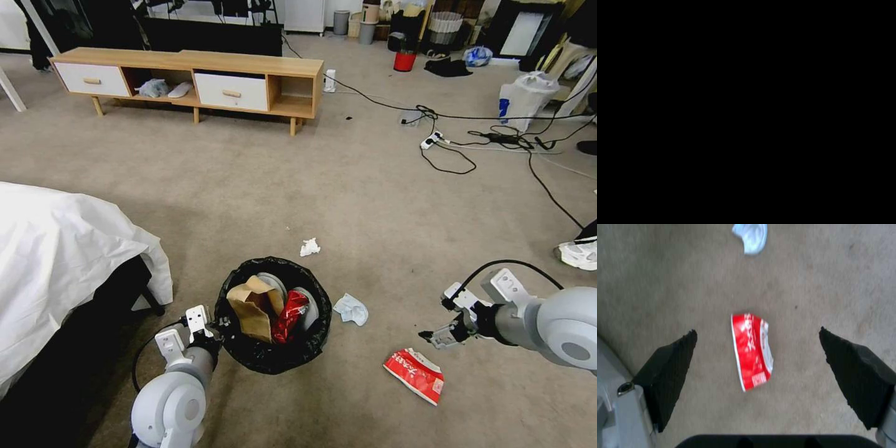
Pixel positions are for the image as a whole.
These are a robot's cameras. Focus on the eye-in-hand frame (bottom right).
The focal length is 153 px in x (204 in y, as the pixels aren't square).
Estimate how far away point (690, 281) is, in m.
0.42
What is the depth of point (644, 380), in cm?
7.8
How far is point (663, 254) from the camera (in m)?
0.41
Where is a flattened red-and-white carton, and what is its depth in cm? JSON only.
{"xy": [751, 351], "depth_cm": 42.9}
